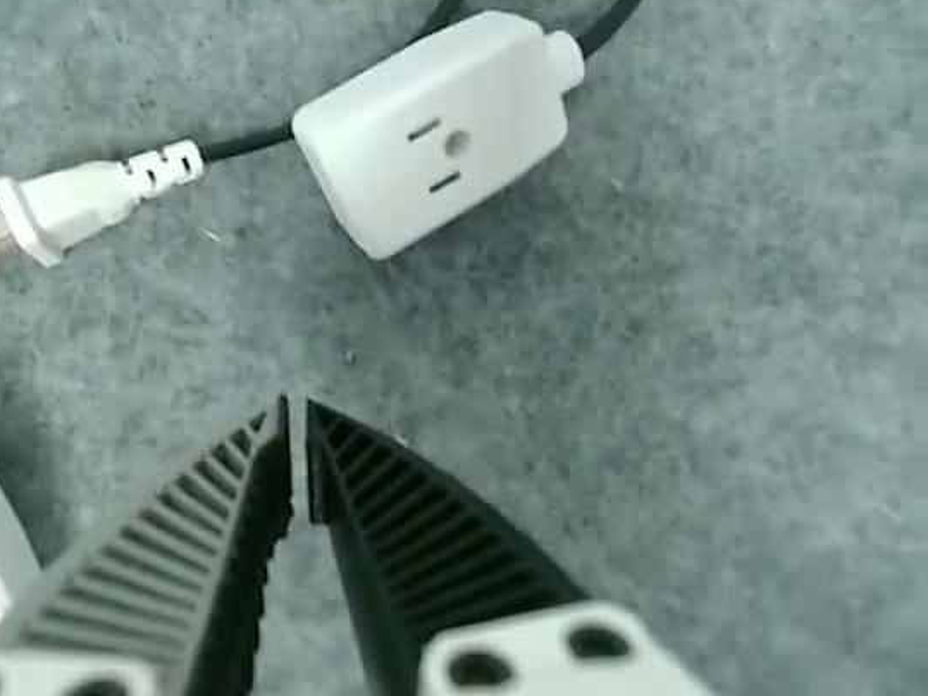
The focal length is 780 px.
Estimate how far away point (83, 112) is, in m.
0.164
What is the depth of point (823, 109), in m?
0.177
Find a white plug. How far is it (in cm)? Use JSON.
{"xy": [439, 126], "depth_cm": 14.4}
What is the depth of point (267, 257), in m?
0.166
